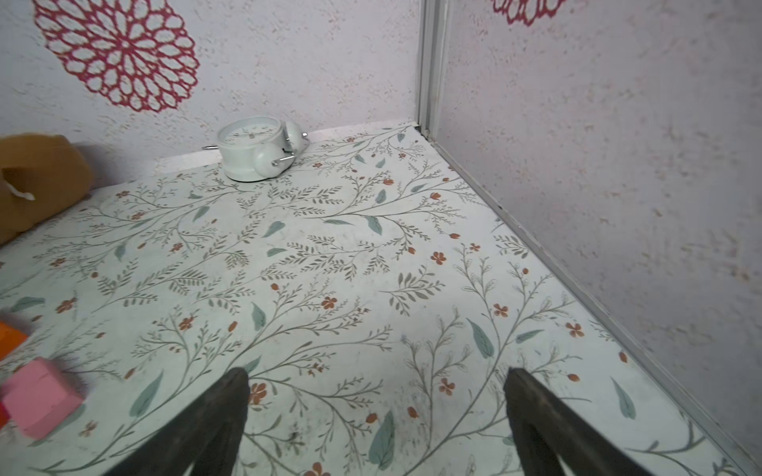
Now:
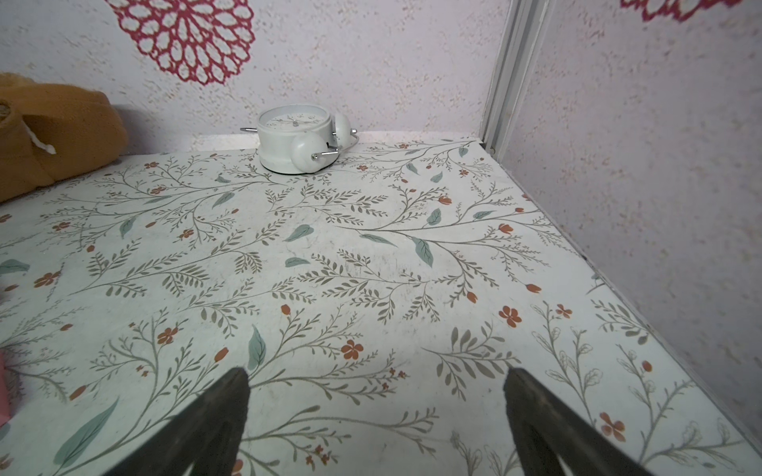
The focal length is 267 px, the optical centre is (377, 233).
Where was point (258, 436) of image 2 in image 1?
[272, 368]
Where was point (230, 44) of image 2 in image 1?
[177, 72]
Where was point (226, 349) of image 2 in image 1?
[235, 322]
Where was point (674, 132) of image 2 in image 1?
[536, 106]
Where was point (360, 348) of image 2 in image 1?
[334, 300]
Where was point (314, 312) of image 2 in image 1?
[297, 284]
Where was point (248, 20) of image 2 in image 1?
[190, 49]
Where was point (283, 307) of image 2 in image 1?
[273, 285]
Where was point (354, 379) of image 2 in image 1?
[333, 320]
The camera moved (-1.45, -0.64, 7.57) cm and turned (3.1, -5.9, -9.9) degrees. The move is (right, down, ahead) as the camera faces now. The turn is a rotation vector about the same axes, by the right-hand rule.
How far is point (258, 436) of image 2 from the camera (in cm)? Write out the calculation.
In image 1: (272, 368)
Lens distortion: small, but non-square pixels can throw off triangulation
Depth ~ 15.7 cm
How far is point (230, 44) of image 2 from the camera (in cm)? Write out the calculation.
In image 1: (177, 72)
Lens distortion: small, but non-square pixels can throw off triangulation
Depth ~ 37.4 cm
